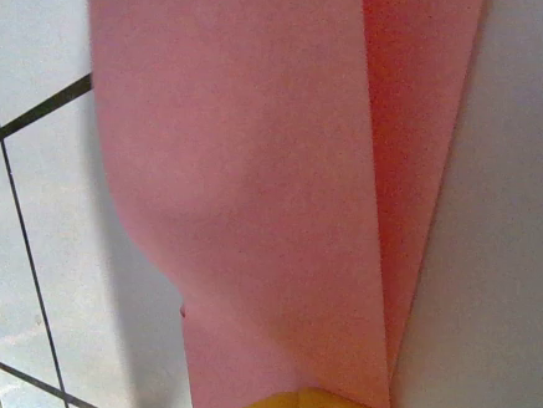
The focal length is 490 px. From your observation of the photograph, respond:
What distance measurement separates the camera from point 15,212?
0.184 metres

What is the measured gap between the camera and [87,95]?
0.426 ft

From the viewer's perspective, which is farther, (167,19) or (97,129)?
(97,129)

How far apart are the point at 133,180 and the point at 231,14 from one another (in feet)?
0.174

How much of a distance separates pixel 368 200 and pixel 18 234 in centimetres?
15.9

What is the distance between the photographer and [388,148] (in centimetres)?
7.1

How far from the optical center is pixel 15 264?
0.643ft

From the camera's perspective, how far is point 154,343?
12.9cm

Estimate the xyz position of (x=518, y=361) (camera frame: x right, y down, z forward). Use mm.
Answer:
(33, 21, 62)

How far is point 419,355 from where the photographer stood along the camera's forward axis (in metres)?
0.073

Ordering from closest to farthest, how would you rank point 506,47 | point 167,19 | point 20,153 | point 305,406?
1. point 506,47
2. point 305,406
3. point 167,19
4. point 20,153

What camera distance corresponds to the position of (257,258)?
0.093m

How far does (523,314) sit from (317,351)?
0.037 m

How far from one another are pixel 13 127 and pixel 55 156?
0.032 metres

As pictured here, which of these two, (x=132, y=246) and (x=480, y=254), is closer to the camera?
(x=480, y=254)

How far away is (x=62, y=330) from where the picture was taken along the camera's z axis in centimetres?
17.3

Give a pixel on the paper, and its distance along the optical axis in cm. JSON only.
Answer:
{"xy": [265, 158], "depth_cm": 8.5}

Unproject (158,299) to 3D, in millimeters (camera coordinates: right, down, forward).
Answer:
(-28, 24, 123)
